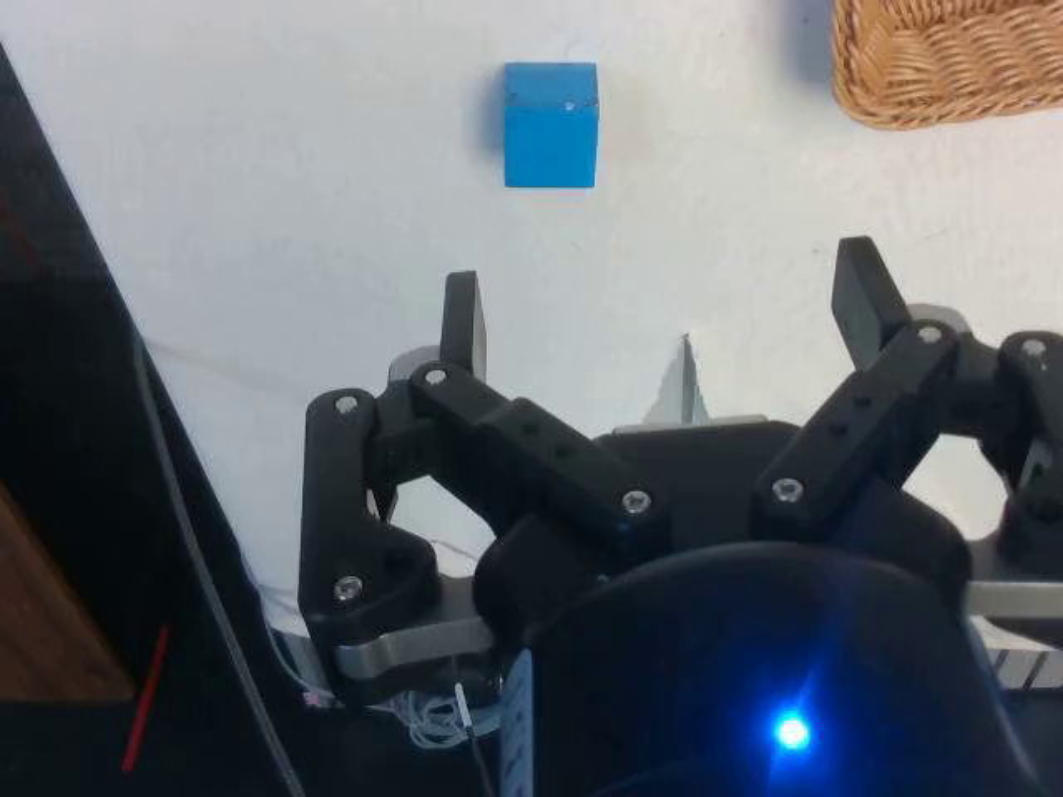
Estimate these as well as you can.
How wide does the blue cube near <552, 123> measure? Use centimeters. roughly 4.9 cm
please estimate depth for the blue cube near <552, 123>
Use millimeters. roughly 528 mm
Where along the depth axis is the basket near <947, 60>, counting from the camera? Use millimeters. roughly 517 mm
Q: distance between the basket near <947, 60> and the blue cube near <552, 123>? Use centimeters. roughly 20.3 cm
